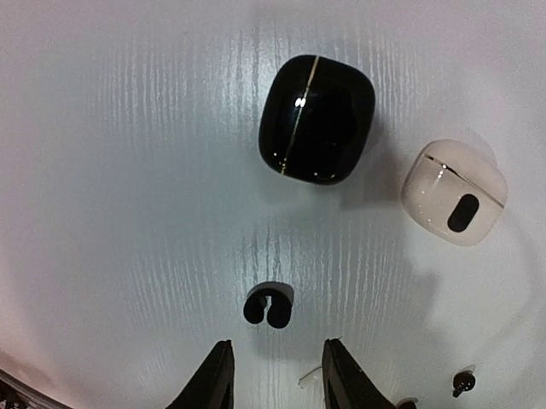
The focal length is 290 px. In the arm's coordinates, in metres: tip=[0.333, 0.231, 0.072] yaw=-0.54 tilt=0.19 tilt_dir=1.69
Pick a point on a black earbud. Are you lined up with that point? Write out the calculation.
Black earbud: pixel (281, 293)
Going straight down, the gripper lands at: (290, 267)
Error right in the picture ≈ -0.004 m
Error up in the picture ≈ -0.016 m
Picture right, in the arm's axes = (cos(yaw), sin(yaw)) = (cos(-0.54), sin(-0.54)) = (0.858, -0.514)
Picture up, in the arm's axes = (-sin(yaw), cos(yaw)) = (0.514, 0.858)
Move = error right * picture right + error up * picture up = -0.004 * (0.858, -0.514) + (-0.016) * (0.514, 0.858) = (-0.012, -0.012) m
Target = tip + move = (0.333, 0.231) + (-0.012, -0.012) = (0.321, 0.219) m
Distance to move = sqrt((-0.012)^2 + (-0.012)^2) = 0.017 m
Lined up (within 0.02 m)? 0.017 < 0.02, so yes
